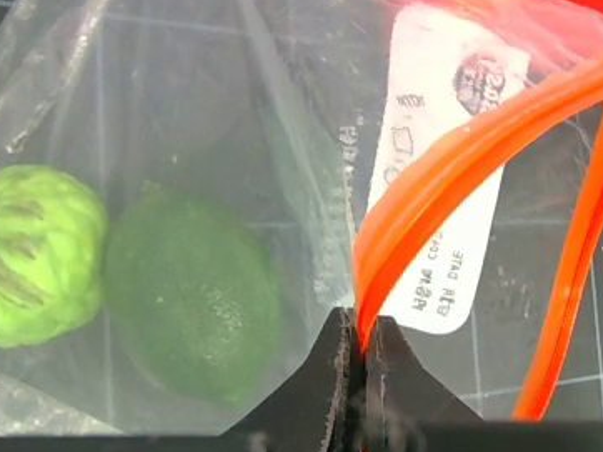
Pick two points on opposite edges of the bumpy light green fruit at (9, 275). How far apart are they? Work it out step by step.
Real size ≈ 8.2 cm
Edges: (9, 167), (9, 346)
Size in the image = 346 − 167 = 179 px
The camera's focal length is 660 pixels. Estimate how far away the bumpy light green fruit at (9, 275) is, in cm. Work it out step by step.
Distance from the camera = focal length × real size ÷ size in the image = 660 × 8.2 ÷ 179 = 30.2 cm
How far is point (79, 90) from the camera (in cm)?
32.5
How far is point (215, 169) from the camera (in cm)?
33.7
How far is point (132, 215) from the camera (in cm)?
32.7
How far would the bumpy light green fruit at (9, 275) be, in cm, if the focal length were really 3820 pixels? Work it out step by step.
Distance from the camera = focal length × real size ÷ size in the image = 3820 × 8.2 ÷ 179 = 175.0 cm
